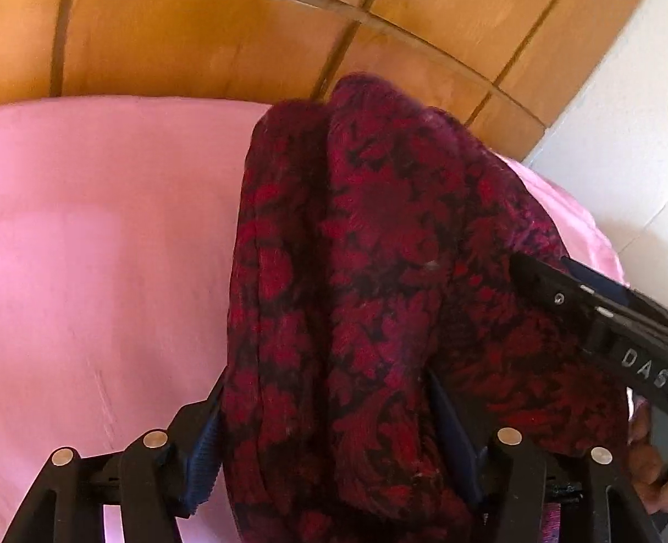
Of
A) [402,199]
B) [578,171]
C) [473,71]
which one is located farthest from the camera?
[578,171]

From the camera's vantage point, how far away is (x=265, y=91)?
0.445m

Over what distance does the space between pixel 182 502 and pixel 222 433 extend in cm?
2.8

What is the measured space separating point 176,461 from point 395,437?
0.059 metres

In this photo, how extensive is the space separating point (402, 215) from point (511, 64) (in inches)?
30.21

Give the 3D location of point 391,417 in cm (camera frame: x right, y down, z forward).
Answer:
(1.6, 4.1, 8.8)

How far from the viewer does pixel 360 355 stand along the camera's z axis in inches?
3.80

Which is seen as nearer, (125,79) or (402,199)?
(402,199)

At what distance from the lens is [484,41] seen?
0.524m

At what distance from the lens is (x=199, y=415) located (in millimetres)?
85

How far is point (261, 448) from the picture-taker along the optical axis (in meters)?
0.083

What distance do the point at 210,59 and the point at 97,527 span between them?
475 mm

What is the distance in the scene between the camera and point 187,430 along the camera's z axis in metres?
0.078

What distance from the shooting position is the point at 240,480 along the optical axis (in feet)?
0.262

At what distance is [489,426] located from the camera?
0.079 metres

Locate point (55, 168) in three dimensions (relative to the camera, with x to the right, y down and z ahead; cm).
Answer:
(-19.8, -7.7, 17.3)

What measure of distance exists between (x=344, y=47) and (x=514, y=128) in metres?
0.590

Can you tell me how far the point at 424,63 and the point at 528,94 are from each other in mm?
387

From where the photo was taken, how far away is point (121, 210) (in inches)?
7.04

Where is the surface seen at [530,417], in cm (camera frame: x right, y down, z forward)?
(8.2, 5.9, 11.3)

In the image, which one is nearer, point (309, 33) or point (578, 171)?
point (309, 33)

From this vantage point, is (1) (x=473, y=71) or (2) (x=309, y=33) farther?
(1) (x=473, y=71)

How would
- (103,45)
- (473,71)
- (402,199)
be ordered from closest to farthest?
(402,199)
(103,45)
(473,71)
